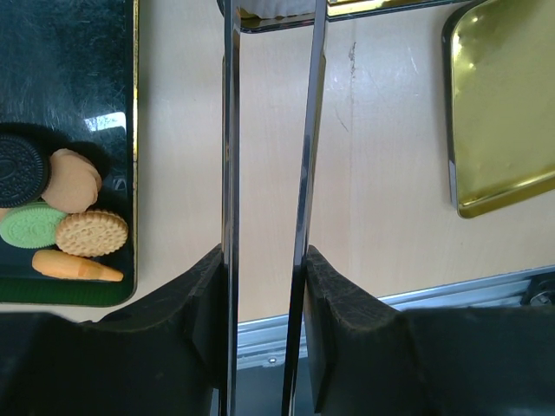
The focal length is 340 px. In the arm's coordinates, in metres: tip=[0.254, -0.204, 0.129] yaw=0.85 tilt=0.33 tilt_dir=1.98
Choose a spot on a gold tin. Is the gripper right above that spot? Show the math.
Gold tin: at (498, 41)
Spot straight below the gripper: (248, 145)
Error right in the image ≈ 0.169 m
Error up in the image ≈ 0.065 m
Image right, in the arm's axes = (cos(yaw), sin(yaw)) = (cos(0.85), sin(0.85)) = (0.660, 0.751)
Image up, in the arm's axes = (-sin(yaw), cos(yaw)) = (-0.751, 0.660)
Move = error right × image right + error up × image up = 0.169 × (0.660, 0.751) + 0.065 × (-0.751, 0.660) = (0.063, 0.170) m
Goal = tip + move = (0.254, -0.204) + (0.063, 0.170) = (0.317, -0.034) m
Length of the move = √(0.063² + 0.170²) = 0.181 m
Lined up (within 0.02 m)? 0.181 ≥ 0.02, so no
